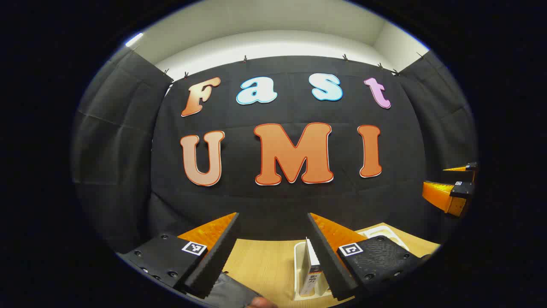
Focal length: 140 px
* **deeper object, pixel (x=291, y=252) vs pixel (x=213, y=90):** Pixel (x=213, y=90).
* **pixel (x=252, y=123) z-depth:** 68 cm.
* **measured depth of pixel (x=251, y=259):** 45 cm.
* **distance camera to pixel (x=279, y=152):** 64 cm.
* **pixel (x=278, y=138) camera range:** 65 cm.
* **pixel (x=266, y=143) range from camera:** 65 cm.
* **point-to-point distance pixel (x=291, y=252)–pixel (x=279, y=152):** 57 cm.
